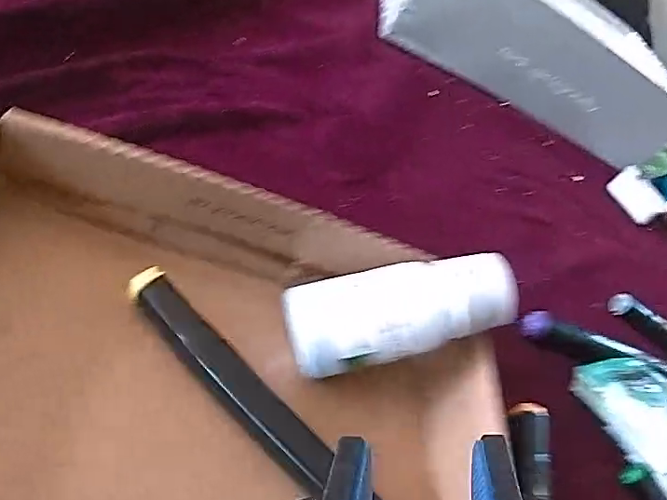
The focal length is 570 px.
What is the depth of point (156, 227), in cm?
19.2
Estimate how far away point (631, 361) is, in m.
0.308
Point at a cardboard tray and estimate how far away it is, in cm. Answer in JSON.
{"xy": [6, 444], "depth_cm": 13.3}
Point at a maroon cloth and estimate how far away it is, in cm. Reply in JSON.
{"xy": [125, 15], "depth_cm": 25.0}
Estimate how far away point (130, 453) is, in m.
0.155
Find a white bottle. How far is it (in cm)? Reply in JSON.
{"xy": [384, 314], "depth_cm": 19.7}
